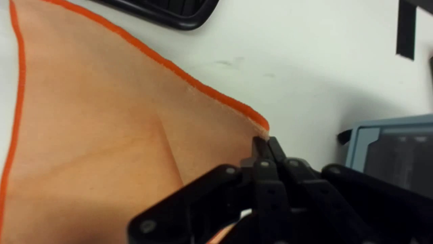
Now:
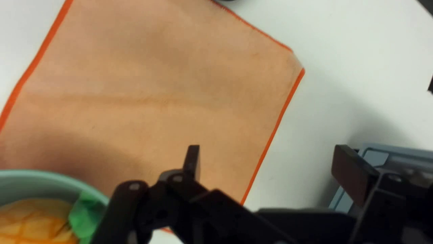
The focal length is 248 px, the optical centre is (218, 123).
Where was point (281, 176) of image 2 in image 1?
hidden
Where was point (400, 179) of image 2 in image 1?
on the gripper
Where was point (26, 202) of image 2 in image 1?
out of view
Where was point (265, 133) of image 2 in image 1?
hidden
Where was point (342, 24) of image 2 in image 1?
[303, 17]
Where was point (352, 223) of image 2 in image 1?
on the gripper
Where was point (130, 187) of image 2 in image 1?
on the gripper
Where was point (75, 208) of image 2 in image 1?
out of view
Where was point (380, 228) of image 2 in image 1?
on the gripper
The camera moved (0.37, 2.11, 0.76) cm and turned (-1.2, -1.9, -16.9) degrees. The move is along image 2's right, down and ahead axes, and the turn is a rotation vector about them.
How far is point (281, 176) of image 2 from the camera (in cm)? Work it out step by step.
Match in image 1: hidden, so can't triangulate
Estimated depth ≈ 34.0 cm
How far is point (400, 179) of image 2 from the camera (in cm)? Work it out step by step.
Match in image 1: it moves with the camera, so can't triangulate
Estimated depth ≈ 11.5 cm
